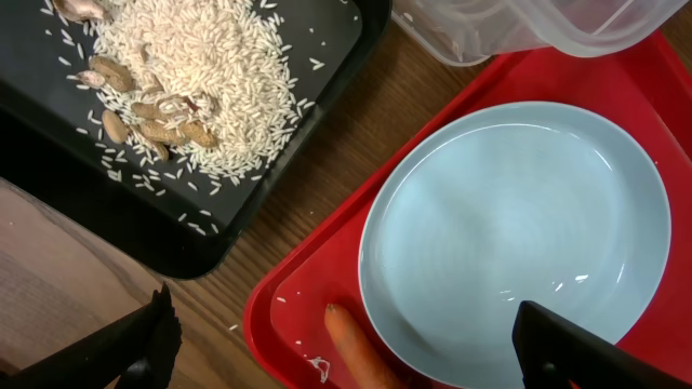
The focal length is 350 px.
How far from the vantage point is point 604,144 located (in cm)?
20.4

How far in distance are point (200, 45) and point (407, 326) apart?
21.1cm

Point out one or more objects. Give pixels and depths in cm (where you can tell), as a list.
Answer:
- clear tub (519,26)
- food scraps (195,75): 18.5 cm

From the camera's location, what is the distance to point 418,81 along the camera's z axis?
20.4cm

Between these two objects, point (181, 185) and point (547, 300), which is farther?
point (547, 300)

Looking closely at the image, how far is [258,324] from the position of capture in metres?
0.232

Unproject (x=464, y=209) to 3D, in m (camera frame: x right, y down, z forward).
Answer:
(0.073, 0.008, 0.218)

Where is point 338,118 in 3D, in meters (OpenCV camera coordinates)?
(-0.005, -0.046, 0.208)

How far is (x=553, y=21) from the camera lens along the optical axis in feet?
0.321

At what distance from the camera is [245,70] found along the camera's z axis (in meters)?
0.191

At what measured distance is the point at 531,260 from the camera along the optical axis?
8.97 inches

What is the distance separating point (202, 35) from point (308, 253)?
138 mm

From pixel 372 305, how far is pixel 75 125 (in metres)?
0.207

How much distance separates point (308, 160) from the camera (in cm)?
21.4

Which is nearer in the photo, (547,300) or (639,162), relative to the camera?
(639,162)

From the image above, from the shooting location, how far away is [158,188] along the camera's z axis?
0.701ft

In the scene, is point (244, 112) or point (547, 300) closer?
point (244, 112)

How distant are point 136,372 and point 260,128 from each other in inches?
5.74
